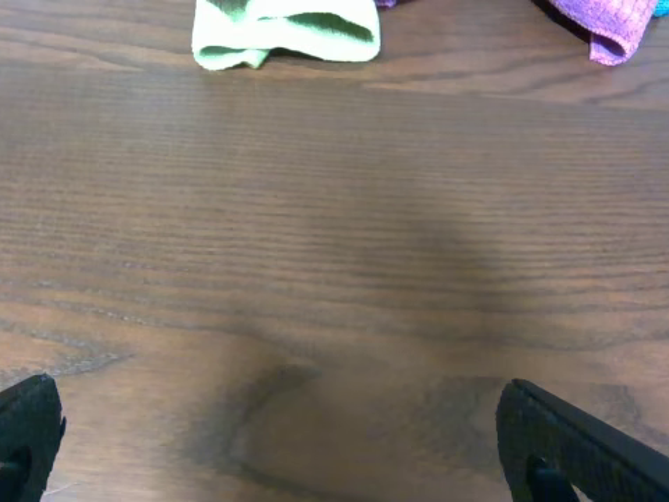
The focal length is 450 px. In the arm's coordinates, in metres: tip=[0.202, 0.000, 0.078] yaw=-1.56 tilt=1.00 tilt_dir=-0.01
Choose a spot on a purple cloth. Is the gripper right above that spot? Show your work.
Purple cloth: at (613, 20)
Spot straight below the gripper: (264, 469)
Error right in the picture ~ 0.221 m
Error up in the picture ~ 0.262 m
Picture right, in the arm's axes = (cos(yaw), sin(yaw)) = (cos(-1.56), sin(-1.56)) = (0.011, -1.000)
Picture up, in the arm's axes = (-sin(yaw), cos(yaw)) = (1.000, 0.011)
Move = error right * picture right + error up * picture up = 0.221 * (0.011, -1.000) + 0.262 * (1.000, 0.011) = (0.264, -0.218) m
New position = tip + move = (0.202, 0.000) + (0.264, -0.218) = (0.466, -0.218) m
Distance to move = sqrt(0.264**2 + (-0.218)**2) = 0.342 m
Lined up (within 0.02 m)? 0.342 >= 0.02, so no
